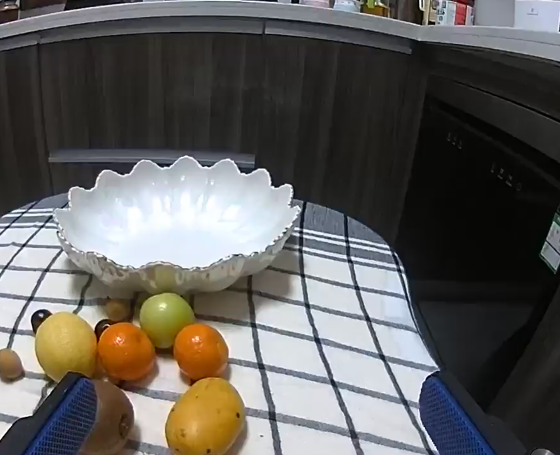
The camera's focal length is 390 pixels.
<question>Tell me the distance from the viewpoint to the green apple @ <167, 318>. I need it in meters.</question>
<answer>0.309m</answer>
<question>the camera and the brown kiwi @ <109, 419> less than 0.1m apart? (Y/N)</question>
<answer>N</answer>
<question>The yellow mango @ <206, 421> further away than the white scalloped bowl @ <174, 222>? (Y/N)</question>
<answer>N</answer>
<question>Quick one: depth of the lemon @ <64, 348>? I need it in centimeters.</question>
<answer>25.0cm</answer>
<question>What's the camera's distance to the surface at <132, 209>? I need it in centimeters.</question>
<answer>51.2cm</answer>
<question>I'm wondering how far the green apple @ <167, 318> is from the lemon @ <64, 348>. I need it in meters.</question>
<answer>0.090m</answer>
